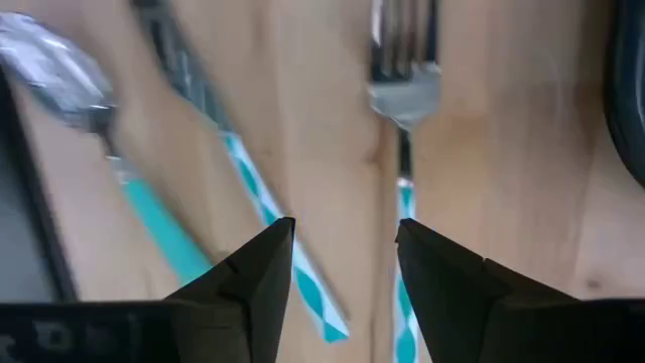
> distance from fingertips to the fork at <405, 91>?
0.07 meters.
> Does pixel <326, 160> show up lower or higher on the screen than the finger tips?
Higher.
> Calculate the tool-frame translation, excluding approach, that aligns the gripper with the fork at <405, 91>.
0.03 meters to the right, 0.04 meters up.
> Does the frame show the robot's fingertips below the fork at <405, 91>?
Yes.
